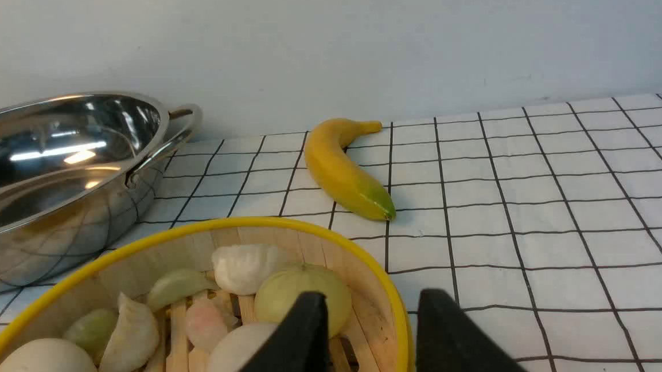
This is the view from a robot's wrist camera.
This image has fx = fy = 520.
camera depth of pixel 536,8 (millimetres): 505
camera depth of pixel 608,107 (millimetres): 535
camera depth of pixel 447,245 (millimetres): 391
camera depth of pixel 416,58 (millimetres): 539
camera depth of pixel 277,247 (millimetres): 348
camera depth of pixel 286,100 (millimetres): 573
